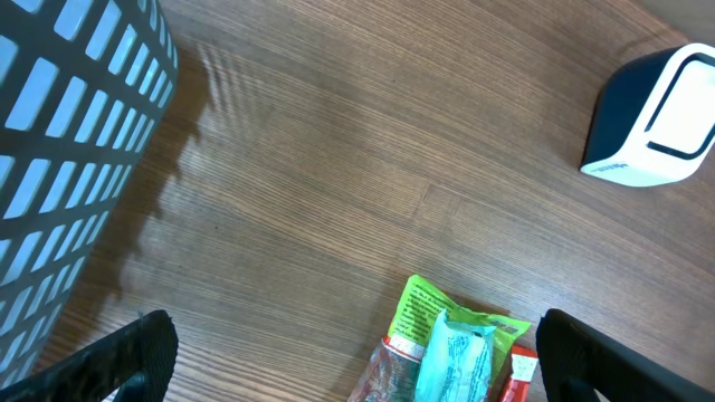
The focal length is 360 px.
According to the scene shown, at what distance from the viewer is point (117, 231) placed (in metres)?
0.305

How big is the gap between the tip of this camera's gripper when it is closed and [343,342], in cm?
26.9

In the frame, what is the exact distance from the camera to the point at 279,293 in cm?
33.2

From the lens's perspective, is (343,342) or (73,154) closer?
(73,154)

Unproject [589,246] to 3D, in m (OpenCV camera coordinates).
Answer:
(0.253, 0.049, 0.396)

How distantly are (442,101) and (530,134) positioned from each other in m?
0.102

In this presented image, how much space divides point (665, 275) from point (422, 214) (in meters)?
0.309

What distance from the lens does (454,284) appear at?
1.198ft

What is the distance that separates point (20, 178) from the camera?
15.3 centimetres

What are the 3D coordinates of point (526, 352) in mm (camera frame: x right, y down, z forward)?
(174, 156, 375)

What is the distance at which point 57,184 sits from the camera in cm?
18.6

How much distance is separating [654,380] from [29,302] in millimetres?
301

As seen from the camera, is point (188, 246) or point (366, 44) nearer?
point (188, 246)

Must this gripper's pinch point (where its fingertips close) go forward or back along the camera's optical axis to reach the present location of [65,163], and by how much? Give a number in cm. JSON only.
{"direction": "forward", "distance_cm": 8.8}

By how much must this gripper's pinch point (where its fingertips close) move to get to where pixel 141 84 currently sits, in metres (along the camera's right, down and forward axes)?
(-0.136, -0.108, 0.131)

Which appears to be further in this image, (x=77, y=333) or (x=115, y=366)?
(x=77, y=333)

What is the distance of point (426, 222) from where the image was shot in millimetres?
357

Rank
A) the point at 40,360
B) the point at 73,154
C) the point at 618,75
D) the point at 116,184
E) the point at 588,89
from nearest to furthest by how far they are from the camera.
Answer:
the point at 73,154 < the point at 116,184 < the point at 40,360 < the point at 618,75 < the point at 588,89

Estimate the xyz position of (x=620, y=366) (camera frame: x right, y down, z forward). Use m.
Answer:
(0.048, 0.030, 0.066)

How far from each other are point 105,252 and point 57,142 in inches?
6.70

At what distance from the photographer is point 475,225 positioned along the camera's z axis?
367mm

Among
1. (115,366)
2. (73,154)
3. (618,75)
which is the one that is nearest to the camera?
(115,366)

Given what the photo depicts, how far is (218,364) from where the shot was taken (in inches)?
12.75

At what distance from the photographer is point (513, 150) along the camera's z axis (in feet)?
1.223

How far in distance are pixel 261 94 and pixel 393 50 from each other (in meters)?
0.130

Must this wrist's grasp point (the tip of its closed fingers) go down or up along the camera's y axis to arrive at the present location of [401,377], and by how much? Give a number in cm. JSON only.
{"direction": "down", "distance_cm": 12.7}
